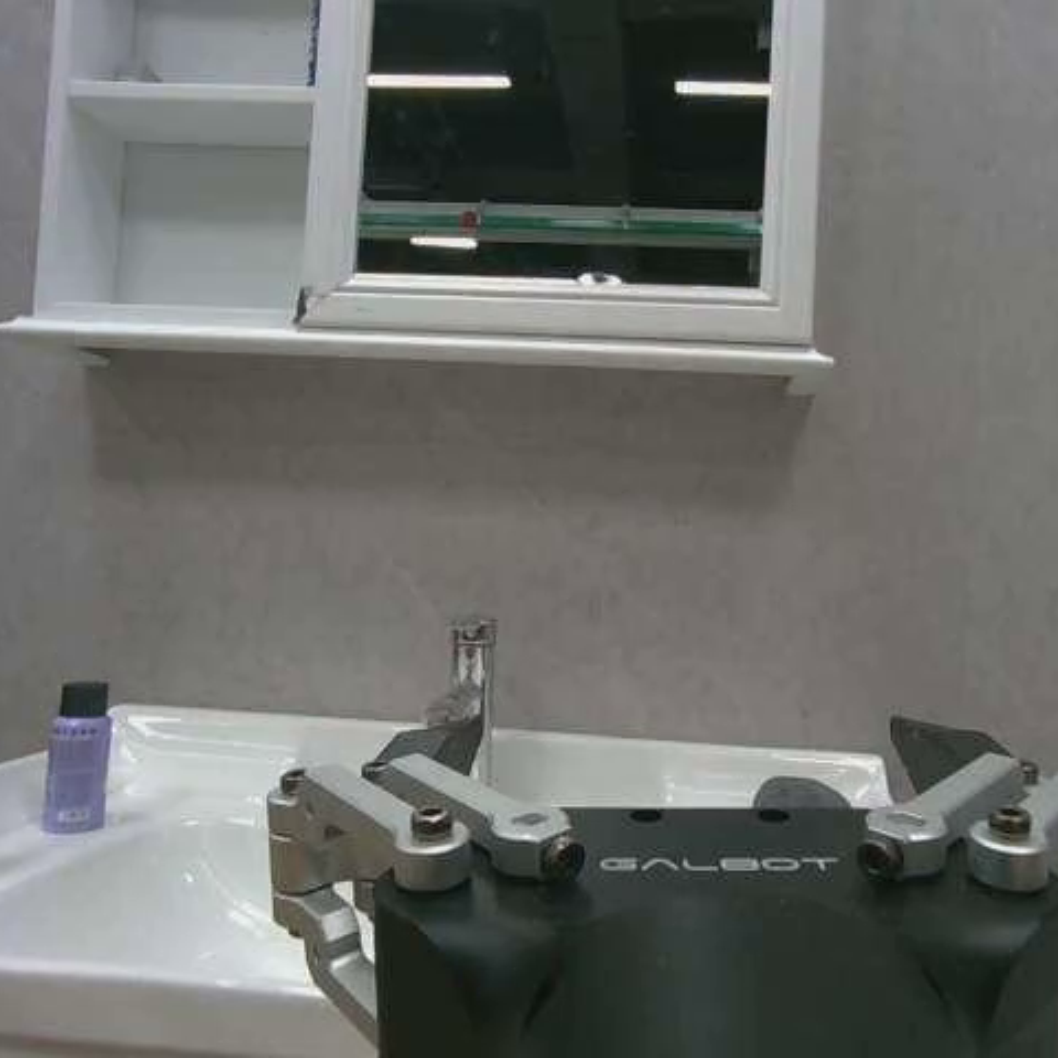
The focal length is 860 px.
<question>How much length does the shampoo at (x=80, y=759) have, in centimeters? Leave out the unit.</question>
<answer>12.3</answer>
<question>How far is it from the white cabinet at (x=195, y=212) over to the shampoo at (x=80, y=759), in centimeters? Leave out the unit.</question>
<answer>58.0</answer>
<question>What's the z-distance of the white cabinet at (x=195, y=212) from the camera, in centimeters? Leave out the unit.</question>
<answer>92.3</answer>
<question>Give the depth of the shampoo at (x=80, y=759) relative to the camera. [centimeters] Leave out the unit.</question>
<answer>70.7</answer>
